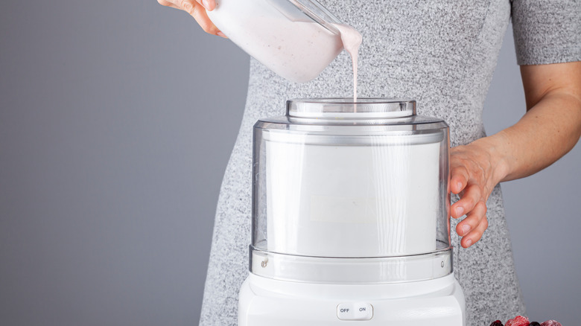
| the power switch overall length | 4 cm |
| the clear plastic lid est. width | 20 cm |
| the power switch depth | 106 cm |
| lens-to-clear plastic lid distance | 108 cm |
